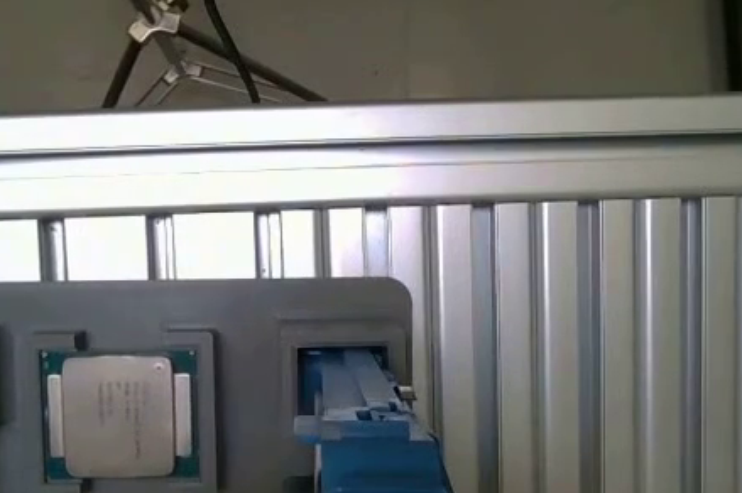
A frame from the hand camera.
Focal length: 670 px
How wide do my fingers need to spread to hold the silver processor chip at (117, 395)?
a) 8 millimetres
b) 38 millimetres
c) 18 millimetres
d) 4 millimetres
b) 38 millimetres
